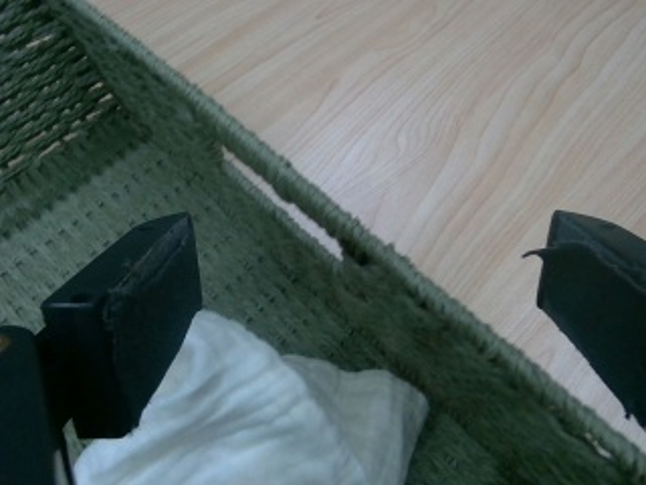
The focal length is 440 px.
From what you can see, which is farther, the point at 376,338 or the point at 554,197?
the point at 554,197

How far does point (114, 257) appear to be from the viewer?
0.080 metres

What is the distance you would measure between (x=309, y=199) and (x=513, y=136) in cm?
21.6

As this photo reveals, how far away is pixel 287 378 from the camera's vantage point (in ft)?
0.610

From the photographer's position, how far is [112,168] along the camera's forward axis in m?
0.304

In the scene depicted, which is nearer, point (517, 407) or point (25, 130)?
point (517, 407)

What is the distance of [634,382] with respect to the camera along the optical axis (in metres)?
0.070

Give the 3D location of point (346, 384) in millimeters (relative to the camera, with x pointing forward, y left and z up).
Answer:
(214, -12, -70)

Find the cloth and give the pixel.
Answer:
(257,425)

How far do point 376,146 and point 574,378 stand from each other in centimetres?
18.7

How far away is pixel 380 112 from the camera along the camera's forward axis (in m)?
0.319

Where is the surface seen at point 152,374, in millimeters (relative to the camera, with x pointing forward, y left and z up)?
(80, 31, -24)

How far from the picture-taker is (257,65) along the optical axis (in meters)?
0.347

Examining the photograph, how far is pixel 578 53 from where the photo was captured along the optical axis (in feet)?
1.110

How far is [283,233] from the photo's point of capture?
0.687ft

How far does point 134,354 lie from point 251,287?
18.6cm

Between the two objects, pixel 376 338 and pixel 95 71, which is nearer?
pixel 376 338

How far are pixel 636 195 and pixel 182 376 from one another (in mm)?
294
